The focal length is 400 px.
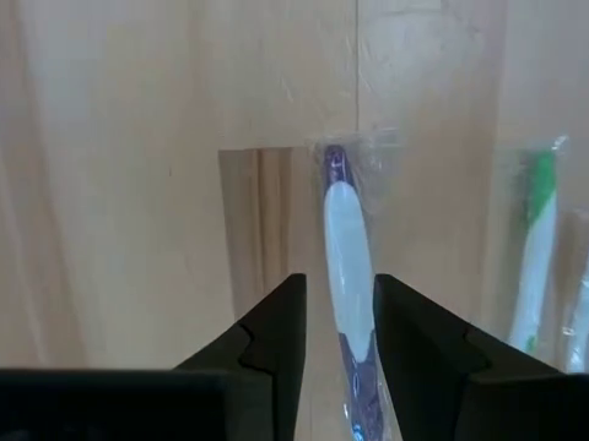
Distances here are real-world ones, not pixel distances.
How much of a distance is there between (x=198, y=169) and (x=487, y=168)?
0.300 ft

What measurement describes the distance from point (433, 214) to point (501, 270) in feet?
0.105

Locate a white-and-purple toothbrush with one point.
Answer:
(338, 210)

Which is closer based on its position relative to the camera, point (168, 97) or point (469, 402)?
point (469, 402)

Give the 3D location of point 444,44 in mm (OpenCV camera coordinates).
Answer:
(44, -52, 115)

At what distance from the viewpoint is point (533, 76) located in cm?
11.8

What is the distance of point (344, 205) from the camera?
0.407 ft

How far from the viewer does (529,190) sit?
0.416ft

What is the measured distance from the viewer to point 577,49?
4.57 inches

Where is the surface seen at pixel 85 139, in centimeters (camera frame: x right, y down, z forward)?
(-6.3, -2.5, 12.1)

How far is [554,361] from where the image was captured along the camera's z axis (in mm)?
143

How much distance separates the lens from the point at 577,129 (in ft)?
0.401

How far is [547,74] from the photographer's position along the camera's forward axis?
0.118 meters

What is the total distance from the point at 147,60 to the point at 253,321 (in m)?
0.084

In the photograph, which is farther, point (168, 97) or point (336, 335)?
point (336, 335)

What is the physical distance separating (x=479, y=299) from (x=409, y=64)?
0.083 meters

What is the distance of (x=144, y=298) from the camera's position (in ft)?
0.446
